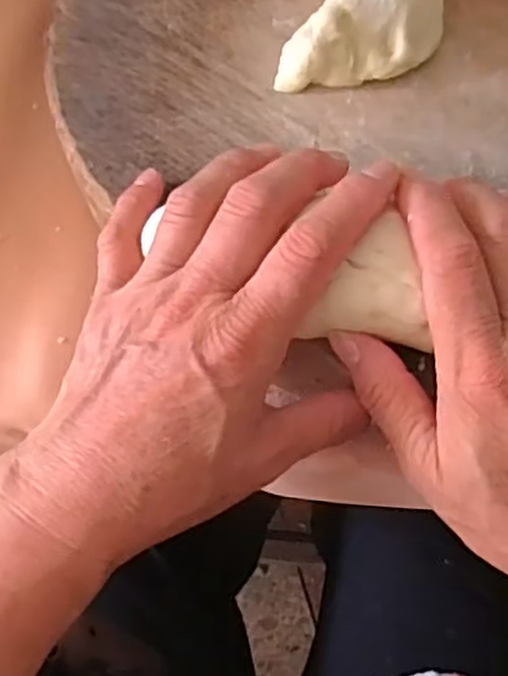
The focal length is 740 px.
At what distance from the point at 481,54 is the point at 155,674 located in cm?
36.6

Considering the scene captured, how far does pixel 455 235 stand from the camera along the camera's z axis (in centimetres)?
22.7

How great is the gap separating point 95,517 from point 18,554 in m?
0.02

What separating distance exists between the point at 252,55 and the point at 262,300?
13.8 centimetres

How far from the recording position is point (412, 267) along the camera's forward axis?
236 mm

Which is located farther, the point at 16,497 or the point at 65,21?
the point at 65,21

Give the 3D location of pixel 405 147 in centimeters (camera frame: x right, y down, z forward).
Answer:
(6.2, -7.7, 29.6)

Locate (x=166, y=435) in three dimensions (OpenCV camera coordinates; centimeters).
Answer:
(-2.6, 2.9, 22.3)

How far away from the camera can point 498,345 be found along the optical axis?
22.3 centimetres

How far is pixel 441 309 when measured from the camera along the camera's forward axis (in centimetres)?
22.8

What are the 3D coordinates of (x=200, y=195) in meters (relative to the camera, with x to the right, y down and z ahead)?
(-0.018, -0.047, 0.245)

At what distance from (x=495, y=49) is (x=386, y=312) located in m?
0.15

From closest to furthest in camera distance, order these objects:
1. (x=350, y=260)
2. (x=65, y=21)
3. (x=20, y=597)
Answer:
(x=20, y=597), (x=350, y=260), (x=65, y=21)

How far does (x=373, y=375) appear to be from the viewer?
0.799 feet

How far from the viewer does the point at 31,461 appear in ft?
0.75

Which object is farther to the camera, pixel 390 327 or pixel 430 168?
pixel 430 168

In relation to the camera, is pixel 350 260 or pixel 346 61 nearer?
pixel 350 260

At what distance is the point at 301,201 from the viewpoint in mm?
241

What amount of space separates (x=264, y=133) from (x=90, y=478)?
0.517 feet

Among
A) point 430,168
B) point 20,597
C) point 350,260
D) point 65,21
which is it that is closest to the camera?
point 20,597

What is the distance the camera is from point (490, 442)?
0.729 ft

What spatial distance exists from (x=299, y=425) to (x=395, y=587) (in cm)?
27.1

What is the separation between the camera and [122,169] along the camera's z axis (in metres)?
0.29
